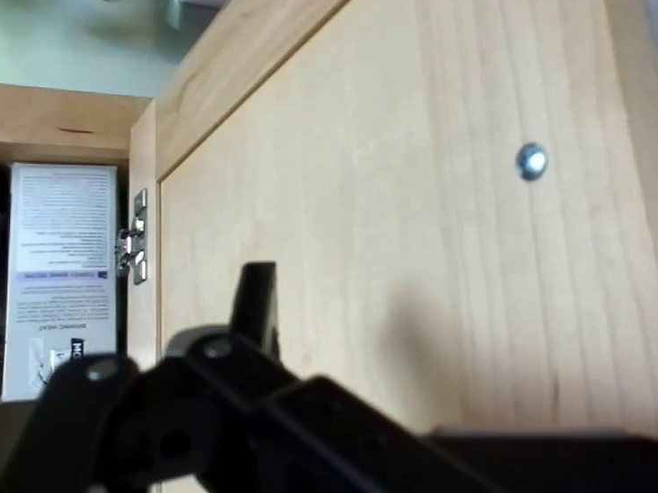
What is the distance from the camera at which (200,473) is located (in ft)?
0.385

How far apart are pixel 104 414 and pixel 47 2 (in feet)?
2.580

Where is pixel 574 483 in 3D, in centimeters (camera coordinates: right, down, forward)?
(3.3, 3.2, 8.7)

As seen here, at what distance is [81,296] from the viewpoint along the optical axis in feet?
1.439

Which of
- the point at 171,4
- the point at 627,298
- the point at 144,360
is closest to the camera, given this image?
the point at 627,298

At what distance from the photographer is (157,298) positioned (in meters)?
0.372

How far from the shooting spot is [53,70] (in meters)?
0.742

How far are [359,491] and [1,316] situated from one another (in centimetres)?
41.8

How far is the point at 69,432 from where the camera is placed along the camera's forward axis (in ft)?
0.306

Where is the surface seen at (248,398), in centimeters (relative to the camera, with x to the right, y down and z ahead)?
(-1.2, 2.3, 10.0)

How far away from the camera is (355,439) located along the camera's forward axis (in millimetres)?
86

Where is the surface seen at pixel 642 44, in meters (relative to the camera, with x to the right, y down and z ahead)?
(0.057, -0.037, 0.116)

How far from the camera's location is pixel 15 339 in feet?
1.372

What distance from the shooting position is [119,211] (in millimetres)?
461

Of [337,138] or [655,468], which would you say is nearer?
[655,468]

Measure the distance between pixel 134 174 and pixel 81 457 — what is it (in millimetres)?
365

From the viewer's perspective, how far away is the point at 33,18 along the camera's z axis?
746mm

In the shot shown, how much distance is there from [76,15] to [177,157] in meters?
0.521

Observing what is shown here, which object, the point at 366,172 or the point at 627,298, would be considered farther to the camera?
the point at 366,172

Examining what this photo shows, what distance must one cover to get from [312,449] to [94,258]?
1.298ft

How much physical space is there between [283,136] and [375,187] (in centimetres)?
6.7

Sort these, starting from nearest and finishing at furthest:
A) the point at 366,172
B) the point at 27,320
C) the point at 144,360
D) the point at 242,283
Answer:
the point at 242,283, the point at 366,172, the point at 144,360, the point at 27,320

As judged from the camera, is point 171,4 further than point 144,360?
Yes
